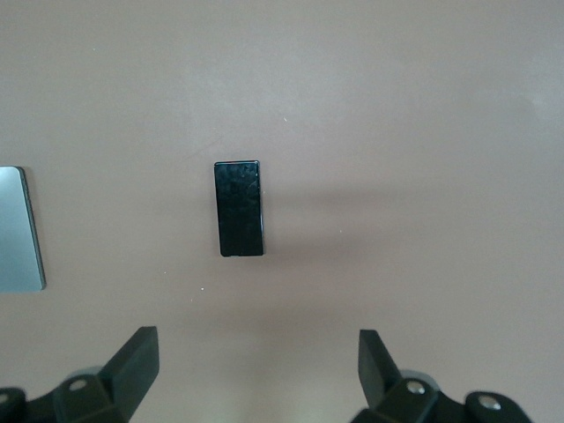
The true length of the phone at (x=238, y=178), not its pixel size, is 15.5 centimeters.
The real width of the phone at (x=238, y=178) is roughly 7.2 centimeters.
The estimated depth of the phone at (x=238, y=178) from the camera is 54.8 centimeters.
